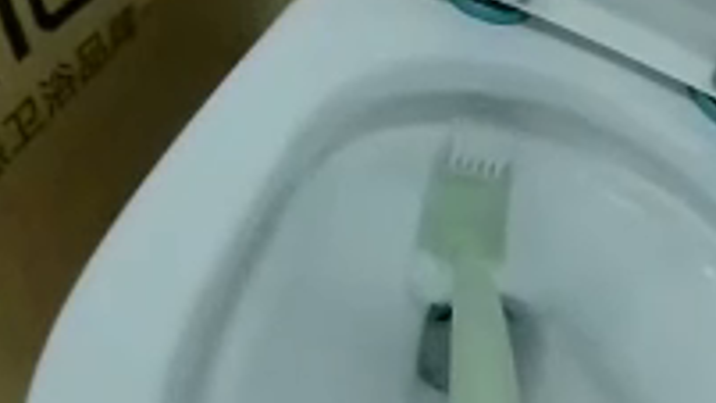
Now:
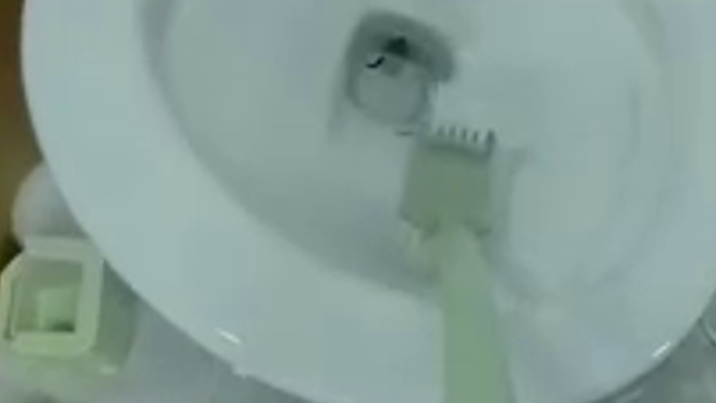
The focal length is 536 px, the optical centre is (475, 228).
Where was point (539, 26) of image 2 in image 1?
[639, 299]
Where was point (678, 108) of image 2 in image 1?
out of view
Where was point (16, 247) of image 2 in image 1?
out of view
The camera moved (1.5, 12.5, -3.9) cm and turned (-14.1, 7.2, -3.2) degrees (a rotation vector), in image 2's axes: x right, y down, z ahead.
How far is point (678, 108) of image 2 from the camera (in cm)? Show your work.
Match in image 1: out of view, so can't triangulate
Depth by eye ≈ 30.1 cm
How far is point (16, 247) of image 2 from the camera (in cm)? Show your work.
Match in image 1: out of view, so can't triangulate
Depth by eye ≈ 39.6 cm
